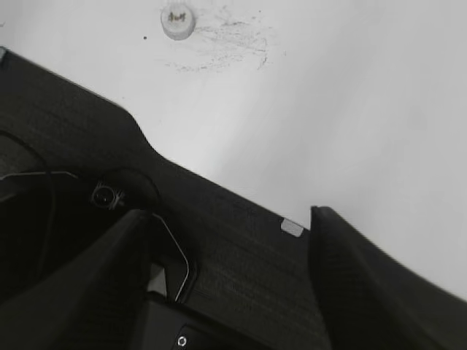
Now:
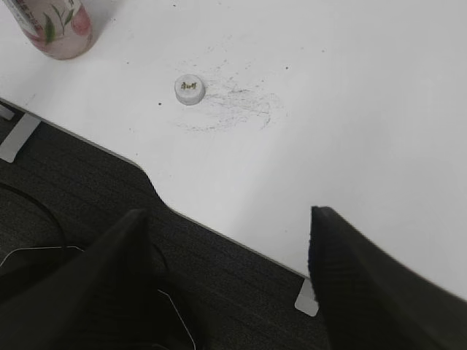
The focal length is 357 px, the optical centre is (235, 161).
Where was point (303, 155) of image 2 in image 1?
[300, 100]
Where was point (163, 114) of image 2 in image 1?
[149, 51]
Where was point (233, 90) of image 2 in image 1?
[226, 23]
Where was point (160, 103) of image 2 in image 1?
[145, 37]
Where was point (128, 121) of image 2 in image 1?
[111, 58]
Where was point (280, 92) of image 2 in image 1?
[279, 27]
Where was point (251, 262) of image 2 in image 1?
hidden
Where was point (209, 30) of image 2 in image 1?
out of view
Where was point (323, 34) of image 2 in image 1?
out of view
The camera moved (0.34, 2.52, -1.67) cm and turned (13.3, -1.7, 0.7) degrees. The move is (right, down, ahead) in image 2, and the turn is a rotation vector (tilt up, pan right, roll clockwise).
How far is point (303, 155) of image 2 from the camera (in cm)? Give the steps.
Match in image 1: (300, 100)
Lens distortion: small
Without the rotation = (300, 100) rotated by (-13.3, 1.7, -0.7) degrees = (310, 183)
Parallax in y = 183 - 155 = 28 px
Pixels from centre = 183 - 161 = 22 px
Depth = (focal length * move down - pixels from centre * move ahead) / parallax = (357 * 2.52 - 22 * (-1.67)) / 28 = (899.64 - (-36.74)) / 28 = 936.38 / 28 = 33.4 cm
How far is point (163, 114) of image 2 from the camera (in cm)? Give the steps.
Match in image 1: (149, 51)
Lens distortion: small
Without the rotation = (149, 51) rotated by (-13.3, 1.7, -0.7) degrees = (163, 138)
Parallax in y = 138 - 114 = 24 px
Pixels from centre = 138 - 161 = -23 px
Depth = (focal length * move down - pixels from centre * move ahead) / parallax = (357 * 2.52 - (-23) * (-1.67)) / 24 = (899.64 - 38.41) / 24 = 861.23 / 24 = 35.9 cm
